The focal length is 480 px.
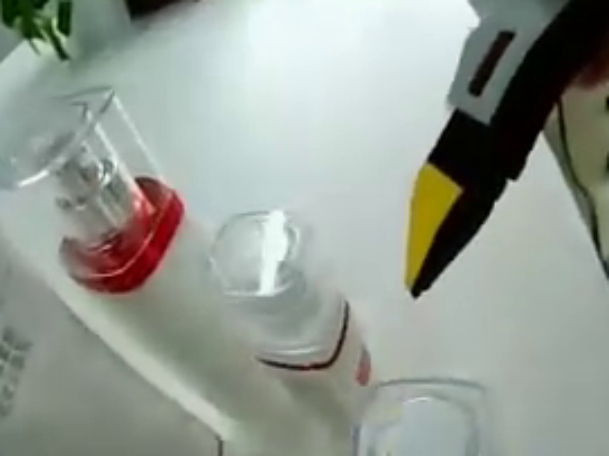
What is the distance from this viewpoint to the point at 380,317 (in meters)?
0.241

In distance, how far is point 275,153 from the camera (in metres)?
0.366

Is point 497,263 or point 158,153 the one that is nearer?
point 497,263

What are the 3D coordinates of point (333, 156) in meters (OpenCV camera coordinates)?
(0.020, -0.052, 0.344)

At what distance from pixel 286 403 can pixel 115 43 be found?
740mm

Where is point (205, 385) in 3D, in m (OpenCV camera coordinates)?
(-0.040, 0.060, 0.178)

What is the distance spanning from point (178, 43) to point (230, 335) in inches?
22.29

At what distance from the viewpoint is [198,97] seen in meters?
0.475

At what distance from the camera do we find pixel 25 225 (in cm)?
42.1

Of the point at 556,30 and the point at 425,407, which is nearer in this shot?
the point at 425,407

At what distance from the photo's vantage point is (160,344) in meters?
0.152

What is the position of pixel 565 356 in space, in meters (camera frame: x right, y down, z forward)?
(0.122, 0.060, 0.195)

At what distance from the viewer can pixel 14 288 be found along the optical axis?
0.347 feet

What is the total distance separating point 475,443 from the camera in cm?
8.1

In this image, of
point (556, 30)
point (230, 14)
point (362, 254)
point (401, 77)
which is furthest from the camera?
point (230, 14)

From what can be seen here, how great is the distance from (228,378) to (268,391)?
0.029 metres

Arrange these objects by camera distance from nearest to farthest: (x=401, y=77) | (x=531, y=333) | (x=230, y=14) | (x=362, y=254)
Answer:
(x=531, y=333), (x=362, y=254), (x=401, y=77), (x=230, y=14)

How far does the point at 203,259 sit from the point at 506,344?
0.148 m

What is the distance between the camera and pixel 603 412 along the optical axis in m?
0.170

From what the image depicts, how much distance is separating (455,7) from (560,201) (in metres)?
0.322

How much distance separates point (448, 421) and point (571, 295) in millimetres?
168

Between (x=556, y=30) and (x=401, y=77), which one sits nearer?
(x=556, y=30)

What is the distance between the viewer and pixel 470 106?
0.498 feet
